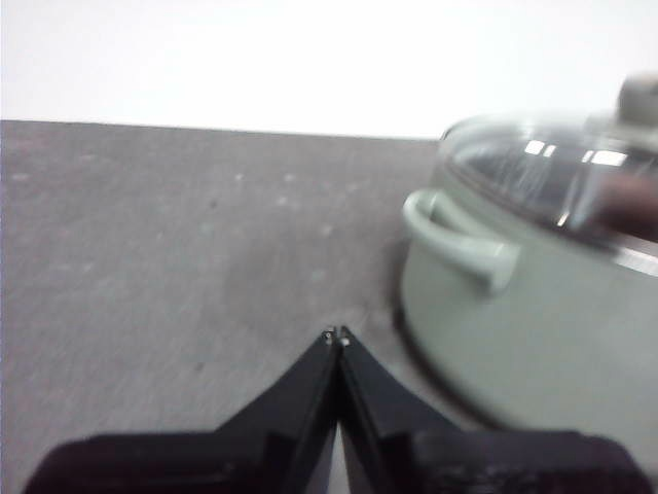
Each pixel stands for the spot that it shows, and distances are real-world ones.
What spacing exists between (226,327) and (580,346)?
0.750ft

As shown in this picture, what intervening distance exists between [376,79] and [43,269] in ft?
1.935

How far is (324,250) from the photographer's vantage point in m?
0.458

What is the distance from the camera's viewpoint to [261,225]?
48.9 centimetres

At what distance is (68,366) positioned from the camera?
0.290 meters

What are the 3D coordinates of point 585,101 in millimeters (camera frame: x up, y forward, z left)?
(275, 883, -468)

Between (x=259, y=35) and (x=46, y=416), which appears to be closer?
(x=46, y=416)

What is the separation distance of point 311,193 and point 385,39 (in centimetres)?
34.0

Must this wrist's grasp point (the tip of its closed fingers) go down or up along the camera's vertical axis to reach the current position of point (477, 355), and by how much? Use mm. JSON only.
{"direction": "down", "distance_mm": 35}

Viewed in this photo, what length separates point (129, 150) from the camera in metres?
0.629

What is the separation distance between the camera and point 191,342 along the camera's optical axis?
32.4 cm

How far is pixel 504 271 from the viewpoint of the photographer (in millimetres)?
234

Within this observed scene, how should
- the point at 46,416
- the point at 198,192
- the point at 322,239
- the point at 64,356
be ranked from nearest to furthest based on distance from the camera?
the point at 46,416
the point at 64,356
the point at 322,239
the point at 198,192

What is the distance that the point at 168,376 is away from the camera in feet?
0.964

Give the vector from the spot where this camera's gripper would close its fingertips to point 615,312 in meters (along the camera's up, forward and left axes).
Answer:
(-0.002, 0.079, -0.126)

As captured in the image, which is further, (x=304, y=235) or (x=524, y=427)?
(x=304, y=235)

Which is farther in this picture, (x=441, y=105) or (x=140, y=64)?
(x=441, y=105)

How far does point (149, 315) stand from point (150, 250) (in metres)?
0.095

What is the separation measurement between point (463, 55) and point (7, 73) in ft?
2.266

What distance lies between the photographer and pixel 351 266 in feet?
1.435

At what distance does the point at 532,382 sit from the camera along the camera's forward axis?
247 mm

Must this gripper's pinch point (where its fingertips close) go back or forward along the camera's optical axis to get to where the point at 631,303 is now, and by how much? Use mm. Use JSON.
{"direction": "forward", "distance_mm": 74}

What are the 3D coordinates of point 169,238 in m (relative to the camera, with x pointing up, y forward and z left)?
(0.009, 0.442, 0.158)

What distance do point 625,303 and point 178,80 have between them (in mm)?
683

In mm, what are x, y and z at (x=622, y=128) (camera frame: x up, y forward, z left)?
(70, 275, -167)

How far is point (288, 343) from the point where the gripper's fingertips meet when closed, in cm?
20.9

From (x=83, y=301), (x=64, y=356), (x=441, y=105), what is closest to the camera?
(x=64, y=356)
